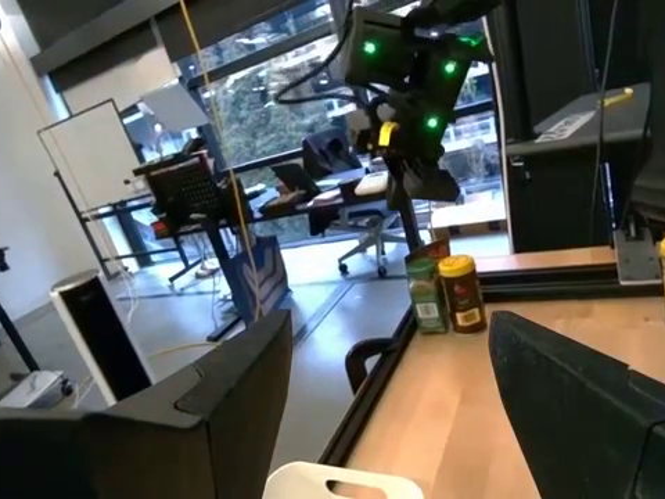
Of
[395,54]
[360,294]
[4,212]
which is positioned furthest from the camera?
[4,212]

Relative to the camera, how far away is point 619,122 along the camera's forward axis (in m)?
0.920

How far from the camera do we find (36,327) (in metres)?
3.965

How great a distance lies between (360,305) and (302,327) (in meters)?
0.392

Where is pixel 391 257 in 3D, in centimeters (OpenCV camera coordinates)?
(44.9, 5.9, 342.1)

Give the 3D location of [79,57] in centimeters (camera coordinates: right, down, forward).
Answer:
(-224.7, -170.4, 399.1)

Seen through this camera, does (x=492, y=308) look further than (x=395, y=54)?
Yes

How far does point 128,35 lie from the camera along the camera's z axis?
12.456ft

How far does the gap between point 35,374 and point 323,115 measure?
269.3 cm

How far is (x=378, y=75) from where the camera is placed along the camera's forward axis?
0.454 metres

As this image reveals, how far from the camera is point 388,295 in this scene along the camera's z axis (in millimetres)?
2854

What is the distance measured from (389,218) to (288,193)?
99.0cm

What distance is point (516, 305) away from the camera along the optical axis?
66.6 cm

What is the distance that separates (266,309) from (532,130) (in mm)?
2273

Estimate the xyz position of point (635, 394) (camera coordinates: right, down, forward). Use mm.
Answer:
(44, 21, 63)

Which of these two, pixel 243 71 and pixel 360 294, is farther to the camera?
pixel 243 71

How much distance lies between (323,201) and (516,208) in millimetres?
1160

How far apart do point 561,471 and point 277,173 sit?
256.3cm

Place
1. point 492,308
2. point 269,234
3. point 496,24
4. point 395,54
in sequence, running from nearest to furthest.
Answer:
point 395,54
point 492,308
point 496,24
point 269,234

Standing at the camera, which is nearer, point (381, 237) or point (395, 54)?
point (395, 54)

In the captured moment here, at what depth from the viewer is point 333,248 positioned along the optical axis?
3.737 m

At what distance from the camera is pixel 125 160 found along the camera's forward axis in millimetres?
3601

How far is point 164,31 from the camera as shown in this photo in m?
3.664
